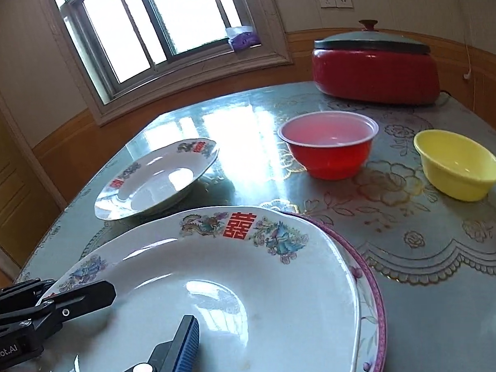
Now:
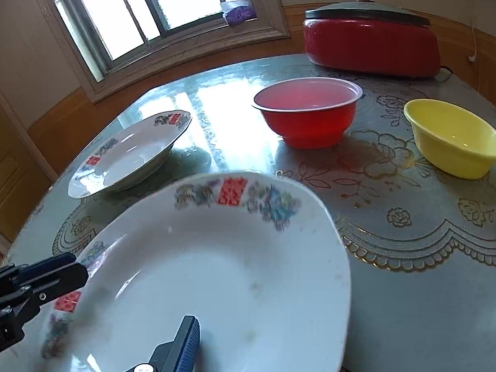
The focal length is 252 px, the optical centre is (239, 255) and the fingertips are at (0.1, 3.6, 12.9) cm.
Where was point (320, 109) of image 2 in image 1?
[343, 145]
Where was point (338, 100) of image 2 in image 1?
[358, 136]
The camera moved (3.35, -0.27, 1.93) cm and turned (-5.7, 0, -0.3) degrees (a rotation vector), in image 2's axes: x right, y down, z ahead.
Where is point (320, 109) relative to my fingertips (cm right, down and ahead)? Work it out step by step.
In image 1: (343, 145)
Lens distortion: too large to triangulate
Depth by eye: about 17.8 cm
Right of the camera: about 6.8 cm
Down from the camera: about -12.3 cm
Offset = (right, down, depth) - fingertips = (6.8, -12.3, 17.8) - (0.1, 3.6, 12.9) = (6.7, -15.9, 4.9) cm
If I closed now, would that point be between the fingertips? no
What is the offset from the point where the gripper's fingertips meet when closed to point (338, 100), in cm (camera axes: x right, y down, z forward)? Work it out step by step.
In image 1: (358, 136)
Lens distortion: too large to triangulate
Depth by eye: about 22.7 cm
Right of the camera: about 11.1 cm
Down from the camera: about -17.4 cm
Offset = (right, down, depth) - fingertips = (11.1, -17.4, 22.7) - (0.1, 3.6, 12.9) = (11.0, -21.0, 9.8) cm
If I closed now, would that point be between the fingertips? no
